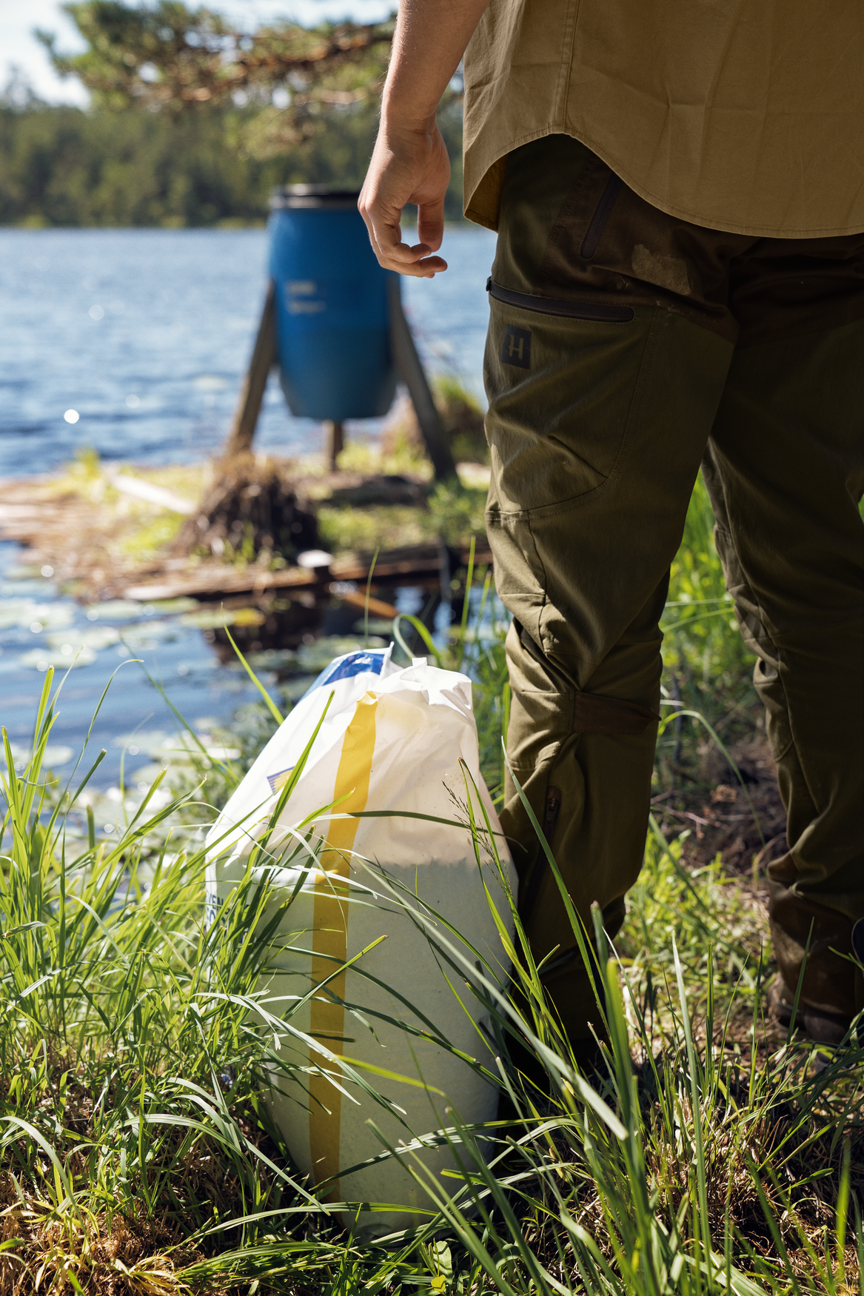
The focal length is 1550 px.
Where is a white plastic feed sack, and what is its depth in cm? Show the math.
Pixel: (357, 909)
Edges: (368, 655), (378, 1230)
Size in pixels = sqrt((378 - 368)^2 + (1230 - 655)^2) = 575 px
True size ≈ 64.8 cm
Distance = focal length * true size / size in pixels = 1550 * 64.8 / 575 = 174.7 cm
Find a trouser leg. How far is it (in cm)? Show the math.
Pixel: (589, 592)
Edges: (568, 1033), (600, 323)
Size in pixels = sqrt((600 - 568)^2 + (1033 - 323)^2) = 711 px
True size ≈ 81.1 cm
Distance = focal length * true size / size in pixels = 1550 * 81.1 / 711 = 176.8 cm
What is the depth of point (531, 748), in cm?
181.8
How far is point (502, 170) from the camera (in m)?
1.795
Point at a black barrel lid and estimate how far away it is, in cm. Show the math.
Pixel: (312, 197)
Edges: (269, 197), (357, 197)
Size in pixels = 357 - 269 = 88 px
True size ≈ 27.2 cm
Distance = focal length * true size / size in pixels = 1550 * 27.2 / 88 = 479.1 cm
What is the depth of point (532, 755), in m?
1.818
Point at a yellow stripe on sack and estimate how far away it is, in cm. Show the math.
Pixel: (337, 938)
Edges: (329, 1199), (368, 694)
Size in pixels = sqrt((368 - 329)^2 + (1199 - 694)^2) = 507 px
True size ≈ 56.6 cm
Distance = focal length * true size / size in pixels = 1550 * 56.6 / 507 = 173.0 cm
